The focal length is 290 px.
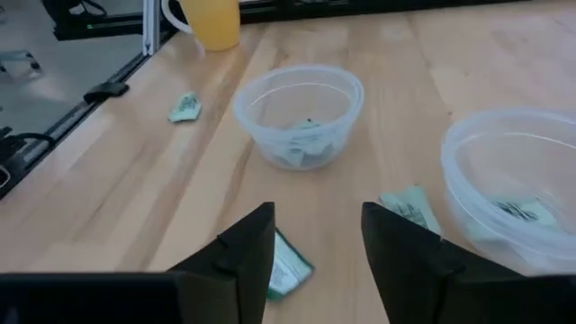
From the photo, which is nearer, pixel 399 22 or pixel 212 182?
pixel 212 182

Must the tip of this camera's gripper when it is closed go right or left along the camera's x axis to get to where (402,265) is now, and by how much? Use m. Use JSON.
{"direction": "right", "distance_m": 0.019}

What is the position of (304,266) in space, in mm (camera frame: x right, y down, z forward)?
(10, 66, 186)

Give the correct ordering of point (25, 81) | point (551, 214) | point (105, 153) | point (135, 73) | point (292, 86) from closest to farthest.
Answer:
point (551, 214), point (292, 86), point (105, 153), point (135, 73), point (25, 81)

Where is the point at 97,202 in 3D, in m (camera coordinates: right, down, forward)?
(-0.167, 0.034, 0.251)

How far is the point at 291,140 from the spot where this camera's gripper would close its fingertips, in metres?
0.110

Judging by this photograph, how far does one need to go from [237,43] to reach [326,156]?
0.323m

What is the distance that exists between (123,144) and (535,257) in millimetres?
356

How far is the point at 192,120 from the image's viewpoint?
1.077 feet

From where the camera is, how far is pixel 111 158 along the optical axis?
294 millimetres

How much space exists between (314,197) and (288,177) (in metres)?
0.031

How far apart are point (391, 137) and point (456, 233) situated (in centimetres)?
10.5

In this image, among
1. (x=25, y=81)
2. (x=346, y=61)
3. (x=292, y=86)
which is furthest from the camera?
(x=25, y=81)

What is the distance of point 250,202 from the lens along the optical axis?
23.1cm

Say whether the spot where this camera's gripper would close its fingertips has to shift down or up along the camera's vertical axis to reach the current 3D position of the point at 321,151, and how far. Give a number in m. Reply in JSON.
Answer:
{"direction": "up", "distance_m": 0.028}

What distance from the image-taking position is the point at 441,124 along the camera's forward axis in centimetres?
27.1

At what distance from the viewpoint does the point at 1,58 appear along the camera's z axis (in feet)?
9.457

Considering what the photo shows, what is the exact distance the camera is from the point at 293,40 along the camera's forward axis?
0.459m

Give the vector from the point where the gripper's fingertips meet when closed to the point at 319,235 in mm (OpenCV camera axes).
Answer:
(11, 31, 93)

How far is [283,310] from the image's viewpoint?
171mm

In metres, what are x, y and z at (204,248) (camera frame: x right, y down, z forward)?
(-0.020, 0.020, 0.069)

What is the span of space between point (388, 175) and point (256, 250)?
0.185 m

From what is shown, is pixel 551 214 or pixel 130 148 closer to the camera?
pixel 551 214

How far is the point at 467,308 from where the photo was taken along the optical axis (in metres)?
0.053

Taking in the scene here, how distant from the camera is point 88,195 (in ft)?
0.849

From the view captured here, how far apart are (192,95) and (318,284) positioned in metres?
0.283
